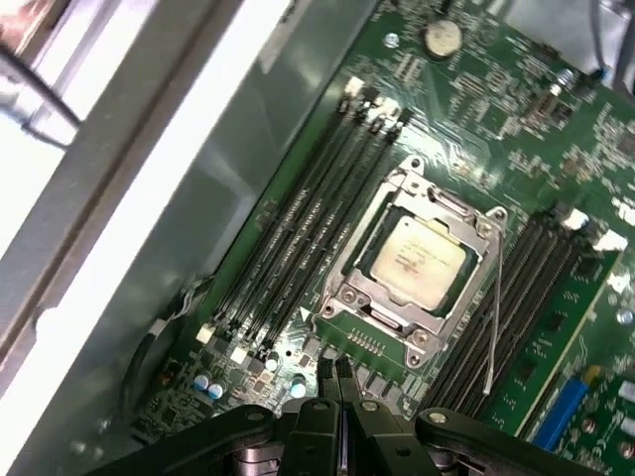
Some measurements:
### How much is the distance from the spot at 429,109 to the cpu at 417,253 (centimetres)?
8.2

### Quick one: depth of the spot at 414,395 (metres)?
0.223

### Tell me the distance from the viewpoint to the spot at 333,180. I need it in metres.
0.219

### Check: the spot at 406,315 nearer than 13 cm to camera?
nope

